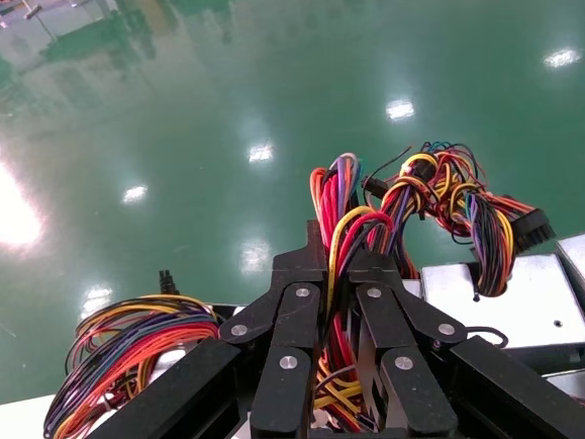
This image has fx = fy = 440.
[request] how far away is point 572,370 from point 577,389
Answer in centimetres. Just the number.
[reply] 1.4
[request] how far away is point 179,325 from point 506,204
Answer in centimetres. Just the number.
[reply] 23.4
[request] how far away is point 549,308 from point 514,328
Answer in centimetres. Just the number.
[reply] 2.6
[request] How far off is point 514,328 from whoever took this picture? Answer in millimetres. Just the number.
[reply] 251
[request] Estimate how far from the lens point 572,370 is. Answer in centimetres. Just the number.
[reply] 24.6
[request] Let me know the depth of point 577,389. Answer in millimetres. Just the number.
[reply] 234
